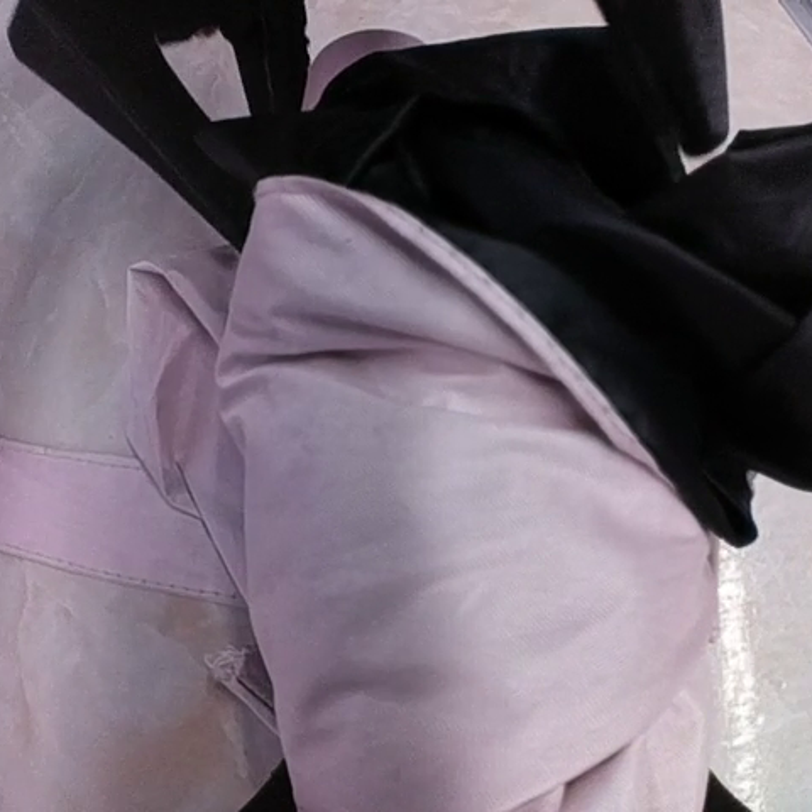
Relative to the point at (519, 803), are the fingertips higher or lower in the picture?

higher

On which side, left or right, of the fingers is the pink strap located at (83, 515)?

left

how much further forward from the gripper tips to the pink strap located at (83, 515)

about 0.035 meters

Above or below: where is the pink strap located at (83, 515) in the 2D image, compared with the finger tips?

above

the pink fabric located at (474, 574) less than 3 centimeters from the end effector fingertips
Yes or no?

no

